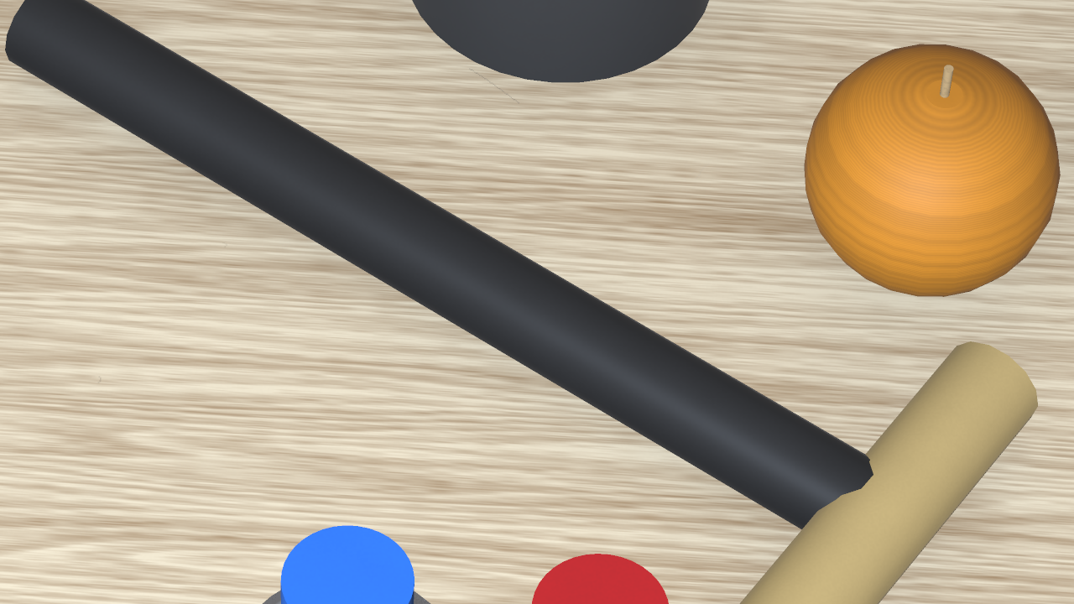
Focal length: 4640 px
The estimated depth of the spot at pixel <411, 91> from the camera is 1.28 m.
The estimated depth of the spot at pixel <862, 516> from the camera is 1.17 m.
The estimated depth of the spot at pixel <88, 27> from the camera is 1.26 m.
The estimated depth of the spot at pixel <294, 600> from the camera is 1.04 m.
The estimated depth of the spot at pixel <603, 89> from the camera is 1.28 m.
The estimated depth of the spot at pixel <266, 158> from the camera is 1.23 m.
